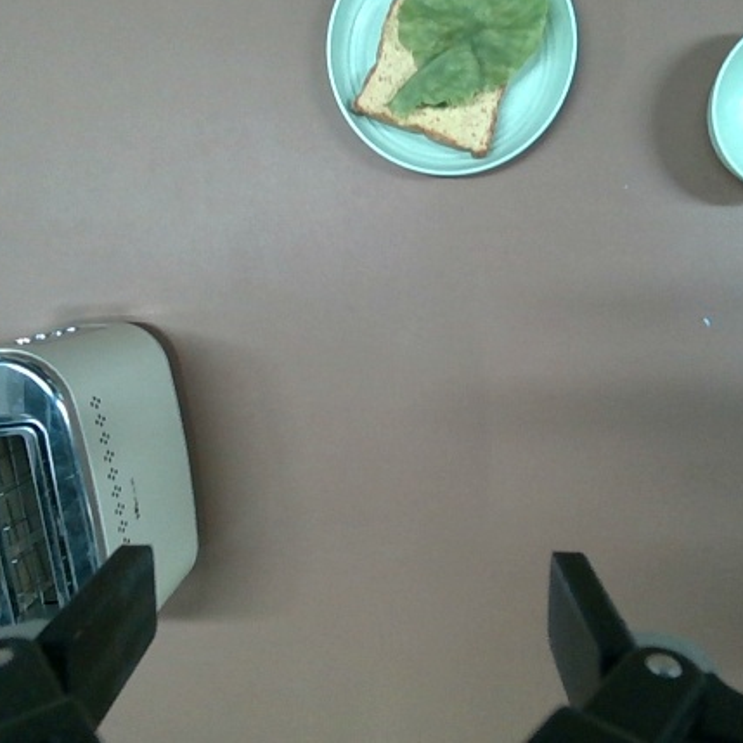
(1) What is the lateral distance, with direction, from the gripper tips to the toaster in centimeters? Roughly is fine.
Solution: 21 centimetres to the left.
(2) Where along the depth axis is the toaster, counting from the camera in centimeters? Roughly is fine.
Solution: 44 centimetres.
